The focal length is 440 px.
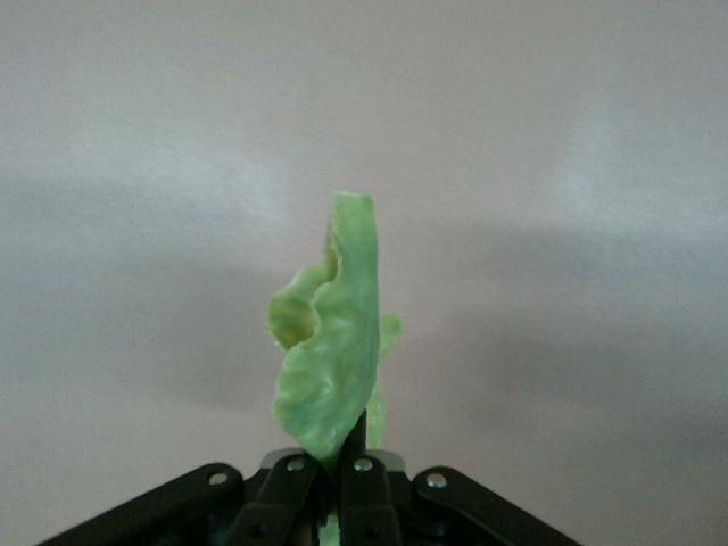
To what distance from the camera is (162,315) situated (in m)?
0.323

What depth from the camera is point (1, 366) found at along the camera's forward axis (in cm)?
33.5

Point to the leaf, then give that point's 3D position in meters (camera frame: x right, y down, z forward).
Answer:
(329, 341), at (-0.011, 0.019, 0.131)

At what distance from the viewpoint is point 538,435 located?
321 mm

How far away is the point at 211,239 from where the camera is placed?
31.4 cm

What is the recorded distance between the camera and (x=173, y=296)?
0.321m

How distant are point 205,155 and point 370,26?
0.141m

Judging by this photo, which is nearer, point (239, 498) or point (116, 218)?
point (239, 498)

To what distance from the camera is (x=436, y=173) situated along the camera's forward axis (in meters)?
0.300

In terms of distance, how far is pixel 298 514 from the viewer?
9.2 cm

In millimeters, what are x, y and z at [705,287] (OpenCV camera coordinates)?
(234, 6, 302)

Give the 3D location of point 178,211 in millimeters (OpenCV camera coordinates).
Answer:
(-135, -48, 312)

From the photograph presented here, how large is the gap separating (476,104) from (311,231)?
14.0cm

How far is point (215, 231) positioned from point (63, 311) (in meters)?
0.133

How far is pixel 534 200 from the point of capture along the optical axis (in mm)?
299

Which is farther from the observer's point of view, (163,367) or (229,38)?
(163,367)

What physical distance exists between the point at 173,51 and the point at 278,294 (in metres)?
0.248

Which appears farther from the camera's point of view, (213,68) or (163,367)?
(163,367)
